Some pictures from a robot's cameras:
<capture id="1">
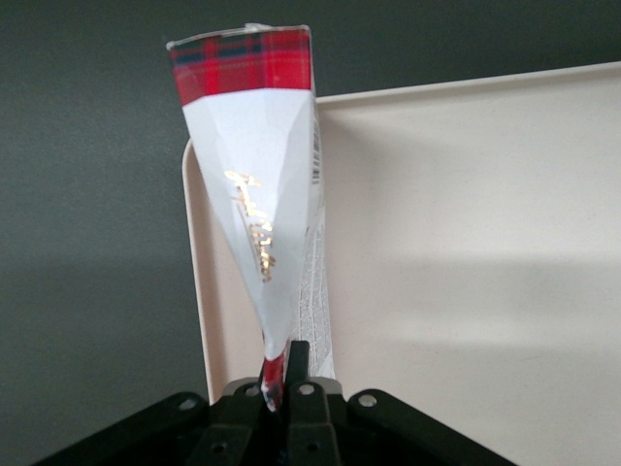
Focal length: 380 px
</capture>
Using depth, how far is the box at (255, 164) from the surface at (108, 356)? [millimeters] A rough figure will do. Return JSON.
{"estimate_mm": 201}
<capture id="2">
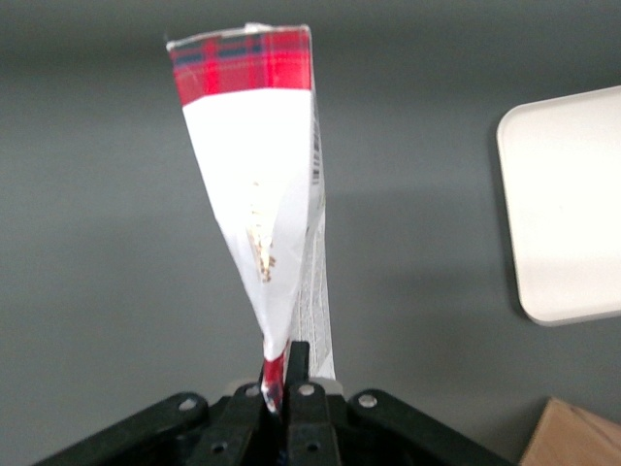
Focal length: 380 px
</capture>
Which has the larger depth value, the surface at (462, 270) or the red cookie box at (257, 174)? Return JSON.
{"estimate": "surface at (462, 270)"}
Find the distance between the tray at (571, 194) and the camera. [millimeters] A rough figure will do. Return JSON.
{"estimate_mm": 456}
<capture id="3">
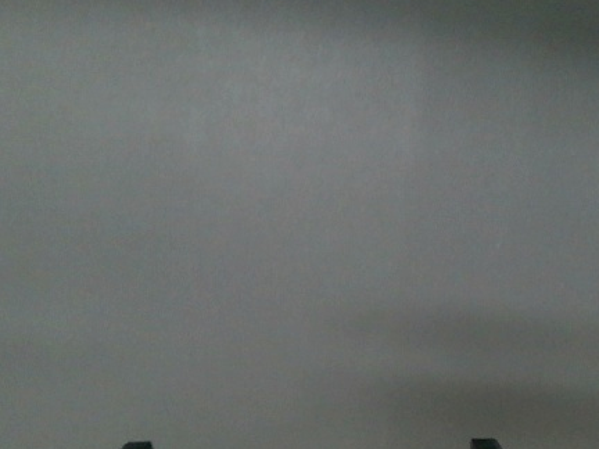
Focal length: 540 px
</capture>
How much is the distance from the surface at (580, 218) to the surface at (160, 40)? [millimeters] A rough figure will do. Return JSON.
{"estimate_mm": 436}
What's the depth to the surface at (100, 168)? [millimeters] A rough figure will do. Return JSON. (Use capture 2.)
{"estimate_mm": 477}
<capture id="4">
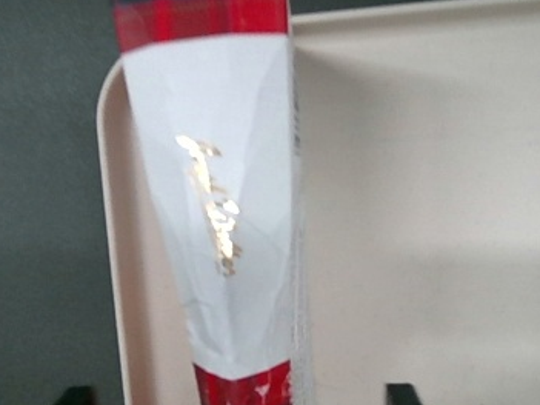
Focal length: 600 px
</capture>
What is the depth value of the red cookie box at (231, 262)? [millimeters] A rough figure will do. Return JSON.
{"estimate_mm": 131}
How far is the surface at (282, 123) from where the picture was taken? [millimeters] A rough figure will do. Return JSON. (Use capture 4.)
{"estimate_mm": 130}
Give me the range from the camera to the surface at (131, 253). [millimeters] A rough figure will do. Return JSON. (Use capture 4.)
{"estimate_mm": 242}
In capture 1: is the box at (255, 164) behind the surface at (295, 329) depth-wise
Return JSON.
{"estimate": false}
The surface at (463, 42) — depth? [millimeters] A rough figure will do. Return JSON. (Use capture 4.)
{"estimate_mm": 230}
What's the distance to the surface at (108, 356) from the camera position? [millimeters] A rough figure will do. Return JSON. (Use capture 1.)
{"estimate_mm": 244}
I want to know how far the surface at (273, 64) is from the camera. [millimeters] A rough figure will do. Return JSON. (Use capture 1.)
{"estimate_mm": 112}
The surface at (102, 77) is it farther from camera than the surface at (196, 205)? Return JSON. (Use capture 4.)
{"estimate": true}
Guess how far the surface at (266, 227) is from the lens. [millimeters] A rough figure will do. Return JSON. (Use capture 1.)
{"estimate_mm": 114}
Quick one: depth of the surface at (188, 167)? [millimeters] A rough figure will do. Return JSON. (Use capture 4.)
{"estimate_mm": 131}
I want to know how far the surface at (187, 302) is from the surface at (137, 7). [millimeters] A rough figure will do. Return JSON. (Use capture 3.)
{"estimate_mm": 288}
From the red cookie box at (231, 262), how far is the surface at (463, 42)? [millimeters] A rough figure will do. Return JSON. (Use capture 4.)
{"estimate_mm": 149}
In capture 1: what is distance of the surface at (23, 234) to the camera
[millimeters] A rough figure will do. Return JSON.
{"estimate_mm": 243}
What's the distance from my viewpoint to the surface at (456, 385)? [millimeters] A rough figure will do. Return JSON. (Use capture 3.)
{"estimate_mm": 521}
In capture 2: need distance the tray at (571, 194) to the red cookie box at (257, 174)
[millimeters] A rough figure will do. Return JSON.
{"estimate_mm": 477}
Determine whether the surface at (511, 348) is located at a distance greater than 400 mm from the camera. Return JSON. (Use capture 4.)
{"estimate": false}
